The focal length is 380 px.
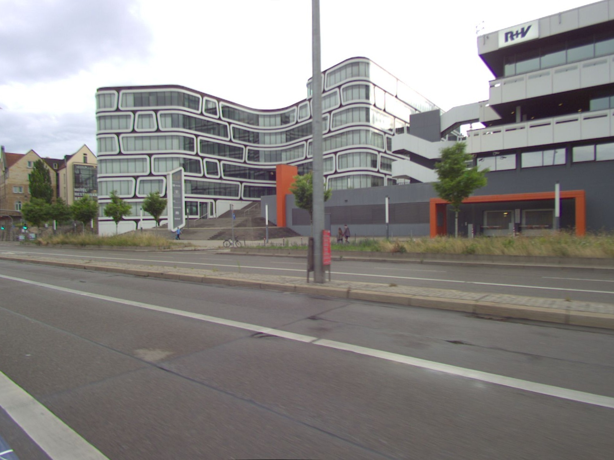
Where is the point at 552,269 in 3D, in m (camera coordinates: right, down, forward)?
(9.53, 1.50, 15.79)

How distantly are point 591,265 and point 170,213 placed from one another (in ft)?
153

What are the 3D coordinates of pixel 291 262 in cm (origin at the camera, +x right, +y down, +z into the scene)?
(-82, 161, 1963)

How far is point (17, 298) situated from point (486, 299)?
10.0m

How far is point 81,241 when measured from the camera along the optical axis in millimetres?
42123

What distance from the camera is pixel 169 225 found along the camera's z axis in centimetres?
5169

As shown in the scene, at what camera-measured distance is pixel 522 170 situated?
35.9 meters

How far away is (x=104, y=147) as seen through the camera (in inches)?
2415

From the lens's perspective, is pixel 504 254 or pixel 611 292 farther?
pixel 504 254

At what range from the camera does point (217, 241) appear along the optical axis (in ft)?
137

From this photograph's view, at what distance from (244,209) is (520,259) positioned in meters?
54.9

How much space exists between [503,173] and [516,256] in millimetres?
22214

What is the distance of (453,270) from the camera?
50.5 ft

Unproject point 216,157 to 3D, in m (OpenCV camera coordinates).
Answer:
(-16.40, -12.68, 68.00)

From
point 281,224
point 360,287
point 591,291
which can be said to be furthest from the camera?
point 281,224

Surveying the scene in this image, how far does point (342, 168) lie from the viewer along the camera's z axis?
64068 mm

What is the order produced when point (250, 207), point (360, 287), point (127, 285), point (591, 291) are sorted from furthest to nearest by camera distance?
point (250, 207) → point (127, 285) → point (591, 291) → point (360, 287)

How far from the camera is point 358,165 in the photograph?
205 feet

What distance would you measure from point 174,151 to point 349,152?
28583 millimetres

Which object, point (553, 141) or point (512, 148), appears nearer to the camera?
point (553, 141)

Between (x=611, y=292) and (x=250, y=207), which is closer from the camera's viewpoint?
(x=611, y=292)

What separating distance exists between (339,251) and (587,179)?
24247 mm

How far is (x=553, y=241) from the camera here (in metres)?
17.6
